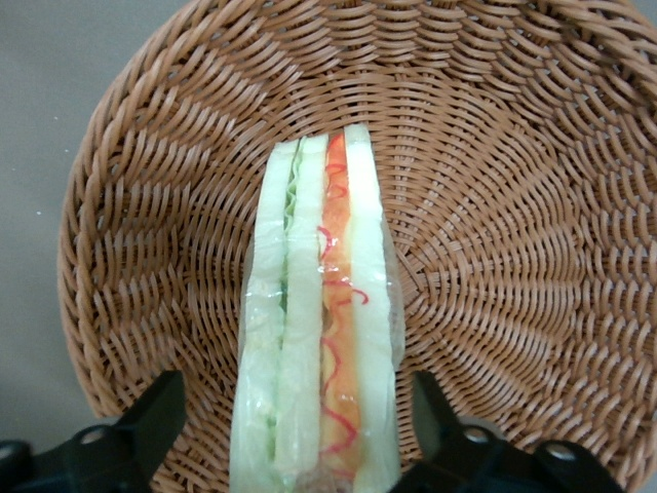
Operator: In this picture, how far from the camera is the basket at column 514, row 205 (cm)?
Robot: 20.4 centimetres
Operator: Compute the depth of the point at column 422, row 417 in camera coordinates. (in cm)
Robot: 13.2 centimetres
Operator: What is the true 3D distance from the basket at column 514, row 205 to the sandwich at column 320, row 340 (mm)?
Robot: 135 millimetres
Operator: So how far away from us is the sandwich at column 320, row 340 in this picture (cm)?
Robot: 12.6 centimetres
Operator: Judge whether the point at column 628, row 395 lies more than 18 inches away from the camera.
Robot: no
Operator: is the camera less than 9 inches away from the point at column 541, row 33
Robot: yes
